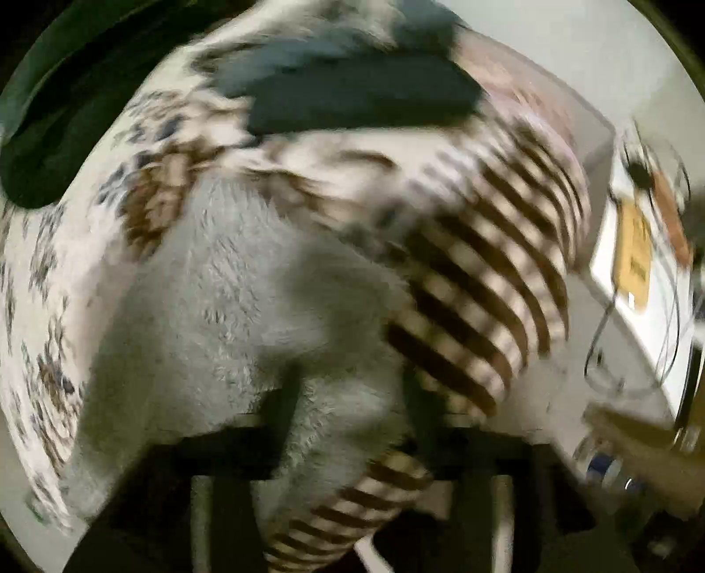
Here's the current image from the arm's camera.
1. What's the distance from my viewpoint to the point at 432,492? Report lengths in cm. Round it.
Around 10 centimetres.
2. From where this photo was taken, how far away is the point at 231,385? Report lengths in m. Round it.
Estimated at 0.11 metres.
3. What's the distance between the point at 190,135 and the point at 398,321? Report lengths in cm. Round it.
I'd say 18 centimetres.
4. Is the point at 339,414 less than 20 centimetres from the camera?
yes
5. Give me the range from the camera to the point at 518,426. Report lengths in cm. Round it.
Around 10 centimetres.
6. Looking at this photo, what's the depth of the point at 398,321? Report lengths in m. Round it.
That's 0.11 metres.
